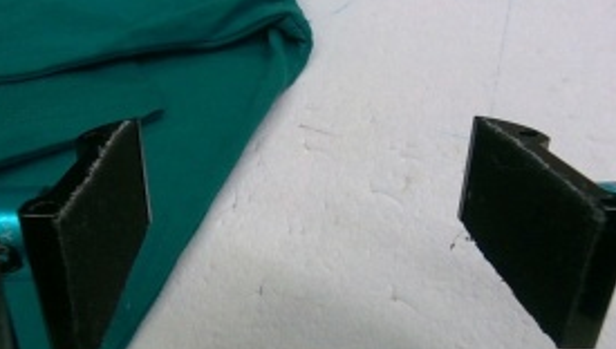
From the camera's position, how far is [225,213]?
0.160m

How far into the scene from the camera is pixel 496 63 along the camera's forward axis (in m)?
0.210

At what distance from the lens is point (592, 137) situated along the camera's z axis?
18.0 centimetres

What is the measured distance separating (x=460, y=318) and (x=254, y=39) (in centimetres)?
14.5

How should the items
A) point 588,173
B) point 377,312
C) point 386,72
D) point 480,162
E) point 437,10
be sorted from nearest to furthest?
point 480,162 → point 377,312 → point 588,173 → point 386,72 → point 437,10

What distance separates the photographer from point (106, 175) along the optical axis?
0.086 m

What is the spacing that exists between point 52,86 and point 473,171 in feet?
0.579

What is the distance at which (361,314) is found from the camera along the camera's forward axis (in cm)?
13.6

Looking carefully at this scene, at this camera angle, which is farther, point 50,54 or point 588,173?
point 50,54

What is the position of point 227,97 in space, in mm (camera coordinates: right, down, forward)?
(-33, -31, 194)

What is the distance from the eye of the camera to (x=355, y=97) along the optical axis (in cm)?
19.8

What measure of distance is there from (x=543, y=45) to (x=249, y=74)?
4.96 inches

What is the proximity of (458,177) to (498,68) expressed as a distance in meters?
0.066

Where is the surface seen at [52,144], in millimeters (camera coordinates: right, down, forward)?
(-95, -11, 174)

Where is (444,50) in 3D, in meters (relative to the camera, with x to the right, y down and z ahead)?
(0.059, -0.054, 0.218)

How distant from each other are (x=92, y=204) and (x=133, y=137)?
0.084 ft

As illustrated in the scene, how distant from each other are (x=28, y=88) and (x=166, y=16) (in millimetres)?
71

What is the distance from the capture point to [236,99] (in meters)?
0.193

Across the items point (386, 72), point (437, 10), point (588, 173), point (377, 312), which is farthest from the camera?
point (437, 10)

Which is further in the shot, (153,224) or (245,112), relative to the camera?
(245,112)

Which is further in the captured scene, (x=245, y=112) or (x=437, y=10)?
(x=437, y=10)

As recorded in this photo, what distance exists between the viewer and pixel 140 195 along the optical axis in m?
0.105

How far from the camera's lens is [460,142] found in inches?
7.10
